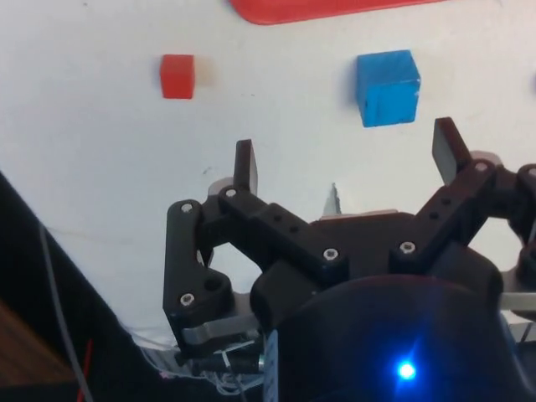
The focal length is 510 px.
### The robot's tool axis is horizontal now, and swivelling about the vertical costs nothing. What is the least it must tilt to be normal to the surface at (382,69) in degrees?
~1 deg

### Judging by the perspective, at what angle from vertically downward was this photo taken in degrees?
~48 deg

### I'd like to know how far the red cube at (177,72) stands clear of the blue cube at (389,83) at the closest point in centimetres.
~15.1 cm

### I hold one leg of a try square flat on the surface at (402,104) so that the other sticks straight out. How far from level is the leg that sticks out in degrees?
~88 deg

